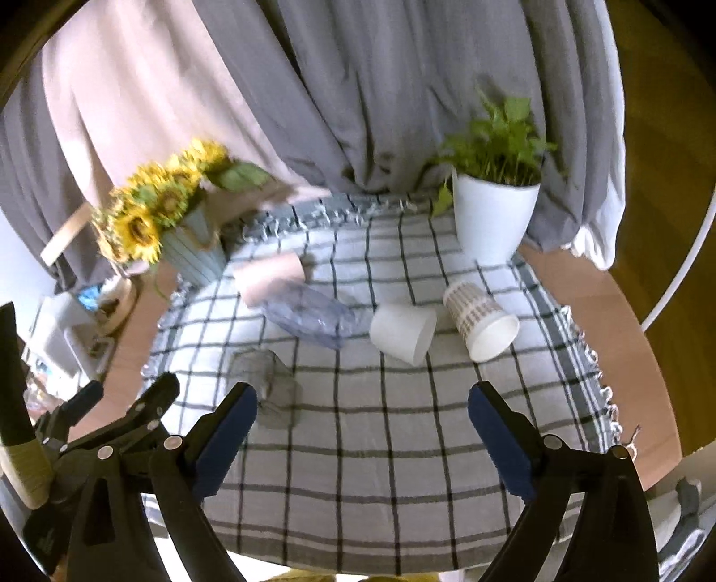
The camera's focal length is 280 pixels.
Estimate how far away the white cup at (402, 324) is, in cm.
33.1
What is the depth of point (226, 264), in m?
0.534
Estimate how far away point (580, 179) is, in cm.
29.9
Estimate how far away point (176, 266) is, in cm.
43.9
